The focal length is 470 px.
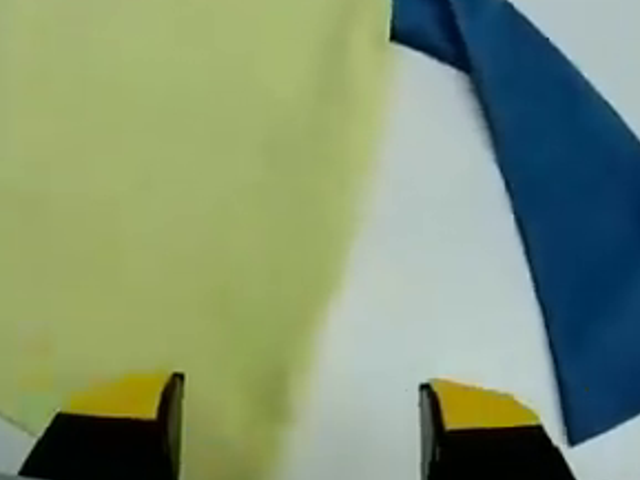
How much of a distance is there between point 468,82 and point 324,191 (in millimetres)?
106

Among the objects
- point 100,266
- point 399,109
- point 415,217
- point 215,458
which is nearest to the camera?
point 215,458

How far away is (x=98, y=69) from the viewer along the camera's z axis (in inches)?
8.12

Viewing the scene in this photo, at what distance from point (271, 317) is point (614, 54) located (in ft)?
0.920

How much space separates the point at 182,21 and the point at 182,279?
0.479ft

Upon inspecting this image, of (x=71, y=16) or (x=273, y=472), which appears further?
(x=71, y=16)

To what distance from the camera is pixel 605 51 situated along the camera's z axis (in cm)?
25.5

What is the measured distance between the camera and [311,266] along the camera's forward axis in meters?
0.178

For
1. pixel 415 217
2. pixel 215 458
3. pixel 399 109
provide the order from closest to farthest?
1. pixel 215 458
2. pixel 415 217
3. pixel 399 109

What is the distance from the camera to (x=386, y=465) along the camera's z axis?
0.151m

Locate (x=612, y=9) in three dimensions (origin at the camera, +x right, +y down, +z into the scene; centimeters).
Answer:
(23.4, -16.8, 28.1)

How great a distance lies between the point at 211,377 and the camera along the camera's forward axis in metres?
0.157

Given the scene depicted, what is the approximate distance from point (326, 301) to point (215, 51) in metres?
0.137

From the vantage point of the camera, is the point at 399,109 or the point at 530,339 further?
the point at 399,109

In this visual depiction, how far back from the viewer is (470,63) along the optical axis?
8.91 inches

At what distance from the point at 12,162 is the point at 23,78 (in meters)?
0.056

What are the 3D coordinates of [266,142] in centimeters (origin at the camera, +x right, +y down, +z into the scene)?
(-2.3, -4.2, 19.8)

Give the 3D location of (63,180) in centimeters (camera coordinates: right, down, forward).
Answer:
(-11.1, -2.3, 18.0)

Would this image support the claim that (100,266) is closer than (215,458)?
No

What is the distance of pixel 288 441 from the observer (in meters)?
0.152

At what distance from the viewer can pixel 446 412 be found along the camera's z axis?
9.4 cm

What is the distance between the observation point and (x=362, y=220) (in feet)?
0.623

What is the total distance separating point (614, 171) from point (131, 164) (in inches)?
9.31
